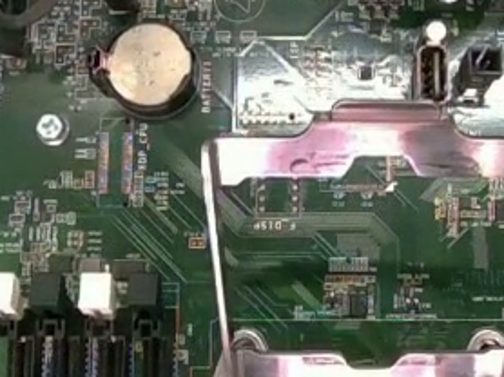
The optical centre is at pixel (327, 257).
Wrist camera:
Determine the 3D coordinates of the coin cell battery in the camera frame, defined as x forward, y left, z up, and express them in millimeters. (167, 42, 45)
